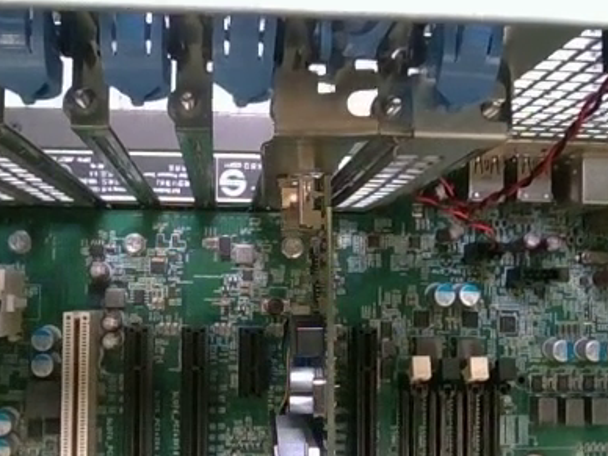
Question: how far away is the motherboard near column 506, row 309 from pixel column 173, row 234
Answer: The distance is about 0.130 m.

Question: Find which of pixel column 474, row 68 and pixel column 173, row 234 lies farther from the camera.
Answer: The more distant is pixel column 173, row 234.

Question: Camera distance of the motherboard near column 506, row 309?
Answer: It's 0.240 m away.

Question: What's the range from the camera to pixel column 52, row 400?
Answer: That's 0.210 m.

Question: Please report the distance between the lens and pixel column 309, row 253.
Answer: 0.233 m.

